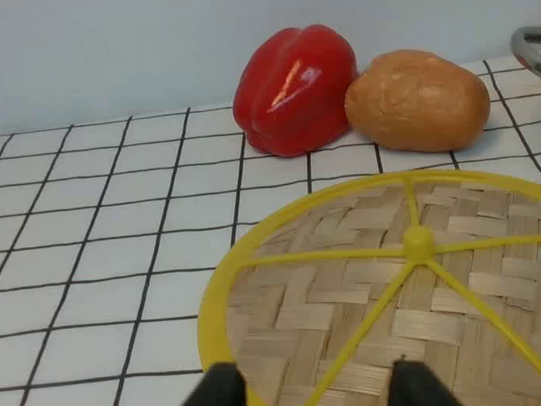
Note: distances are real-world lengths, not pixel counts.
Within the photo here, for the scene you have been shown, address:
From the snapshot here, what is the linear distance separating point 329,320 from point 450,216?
0.092 metres

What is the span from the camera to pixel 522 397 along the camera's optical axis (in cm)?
27.1

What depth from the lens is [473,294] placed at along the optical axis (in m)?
0.306

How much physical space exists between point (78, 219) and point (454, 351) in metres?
0.271

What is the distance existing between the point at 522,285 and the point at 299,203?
147mm

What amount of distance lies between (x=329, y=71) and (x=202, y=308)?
19.8 centimetres

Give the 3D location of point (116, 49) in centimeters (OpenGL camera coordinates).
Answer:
(-11.7, 11.6, -55.6)

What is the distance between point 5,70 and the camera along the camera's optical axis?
562mm

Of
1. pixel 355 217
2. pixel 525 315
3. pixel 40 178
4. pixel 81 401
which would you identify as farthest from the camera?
pixel 40 178

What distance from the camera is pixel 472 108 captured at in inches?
17.06

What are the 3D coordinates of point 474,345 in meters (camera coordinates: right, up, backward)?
(0.084, -0.059, -0.287)

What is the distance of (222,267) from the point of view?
37.8 centimetres

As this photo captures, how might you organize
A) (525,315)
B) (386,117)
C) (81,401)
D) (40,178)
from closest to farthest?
(525,315)
(81,401)
(386,117)
(40,178)

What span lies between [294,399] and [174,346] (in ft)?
0.290

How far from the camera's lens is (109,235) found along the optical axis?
17.47 inches

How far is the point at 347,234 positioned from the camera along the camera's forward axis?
36.2 cm

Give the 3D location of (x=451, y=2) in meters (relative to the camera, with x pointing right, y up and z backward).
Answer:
(0.138, 0.152, -0.545)

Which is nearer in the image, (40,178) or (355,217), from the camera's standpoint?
(355,217)

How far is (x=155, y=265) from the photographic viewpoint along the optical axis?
1.355ft

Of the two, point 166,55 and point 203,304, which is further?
point 166,55

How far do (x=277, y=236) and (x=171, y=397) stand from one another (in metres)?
0.105

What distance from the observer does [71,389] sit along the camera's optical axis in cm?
34.3

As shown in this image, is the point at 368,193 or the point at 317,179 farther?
the point at 317,179
